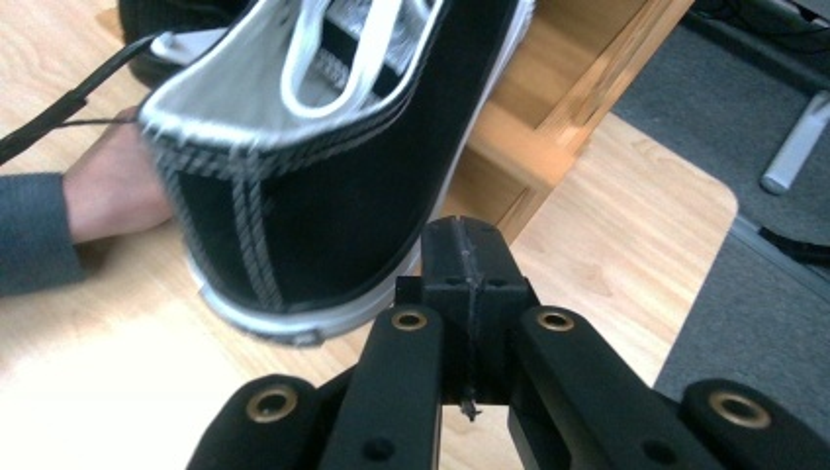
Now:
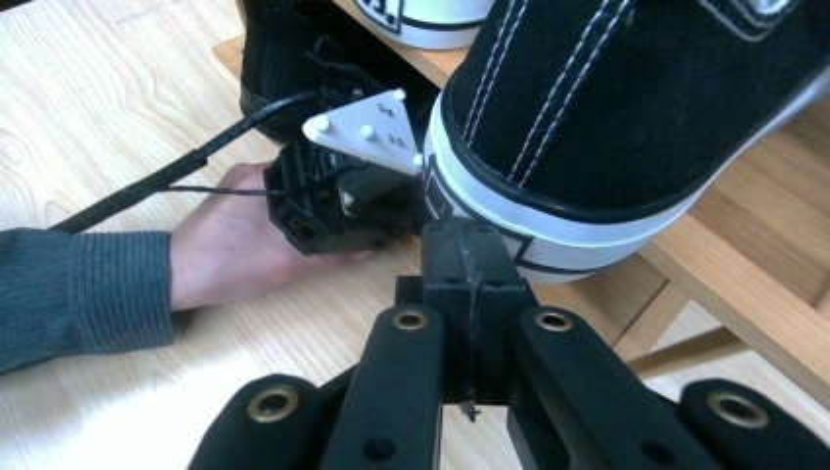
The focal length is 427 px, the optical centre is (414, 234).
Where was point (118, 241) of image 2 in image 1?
[9, 181]
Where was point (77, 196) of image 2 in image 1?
out of view
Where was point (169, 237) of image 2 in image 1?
[61, 177]
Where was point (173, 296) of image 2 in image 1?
[72, 227]
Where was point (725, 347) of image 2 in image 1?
[528, 194]
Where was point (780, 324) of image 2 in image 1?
[509, 137]
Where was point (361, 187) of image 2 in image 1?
hidden
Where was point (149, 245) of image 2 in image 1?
[41, 183]
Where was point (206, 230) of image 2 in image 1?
[96, 165]
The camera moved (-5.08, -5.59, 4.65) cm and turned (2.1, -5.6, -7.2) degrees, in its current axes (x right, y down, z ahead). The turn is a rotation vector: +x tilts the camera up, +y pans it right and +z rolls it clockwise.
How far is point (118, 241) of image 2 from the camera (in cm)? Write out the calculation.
In image 1: (9, 181)
Lens distortion: small
Without the rotation = (9, 181) rotated by (-2.1, 5.6, 7.2) degrees = (91, 157)
Parallax in y = 157 - 241 = -84 px
Pixels from centre = 157 - 234 = -77 px
Depth = (focal length * move down - pixels from centre * move ahead) / parallax = (427 * (-5.59) - (-77) * 4.65) / (-84) = (-2386.93 - (-358.05)) / (-84) = -2028.88 / (-84) = 24.2 cm
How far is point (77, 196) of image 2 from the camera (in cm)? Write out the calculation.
In image 1: out of view, so can't triangulate
Estimated depth ~ 34.3 cm
